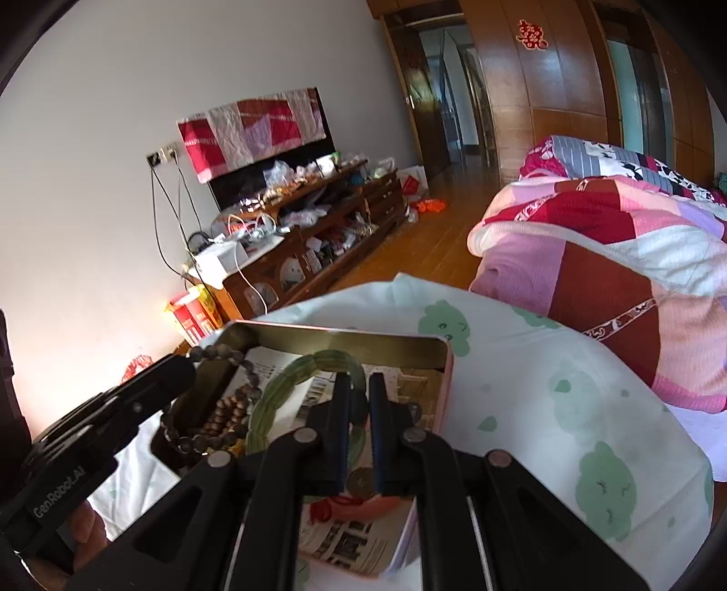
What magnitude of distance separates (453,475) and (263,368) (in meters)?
0.22

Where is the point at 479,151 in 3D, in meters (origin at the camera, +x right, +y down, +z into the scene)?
(1.800, -2.300, 3.258)

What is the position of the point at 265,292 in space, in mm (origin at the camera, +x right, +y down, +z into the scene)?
(-396, -80, 1190)

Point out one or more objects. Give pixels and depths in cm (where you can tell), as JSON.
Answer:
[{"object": "desk", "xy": [568, 400], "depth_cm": 14.4}, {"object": "green bracelet", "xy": [291, 378]}, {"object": "bed", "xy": [614, 237]}, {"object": "open tin", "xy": [443, 368]}]

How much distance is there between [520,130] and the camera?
6.208ft

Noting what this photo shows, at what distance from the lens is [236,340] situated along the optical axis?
10.01 inches

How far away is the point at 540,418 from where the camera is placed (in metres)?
0.15

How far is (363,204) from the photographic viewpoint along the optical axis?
5.293 feet

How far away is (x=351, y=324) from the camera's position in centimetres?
27.1

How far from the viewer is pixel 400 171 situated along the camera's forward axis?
7.701 ft

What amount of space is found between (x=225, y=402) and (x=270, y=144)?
151.1 centimetres

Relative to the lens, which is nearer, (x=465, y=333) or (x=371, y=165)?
(x=465, y=333)

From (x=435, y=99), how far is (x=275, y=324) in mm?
3825

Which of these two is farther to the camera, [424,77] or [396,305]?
[424,77]

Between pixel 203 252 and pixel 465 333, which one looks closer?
pixel 465 333

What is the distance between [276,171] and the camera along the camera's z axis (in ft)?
4.18

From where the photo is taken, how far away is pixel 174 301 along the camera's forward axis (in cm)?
121.2

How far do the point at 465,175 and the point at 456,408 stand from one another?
334.2 cm
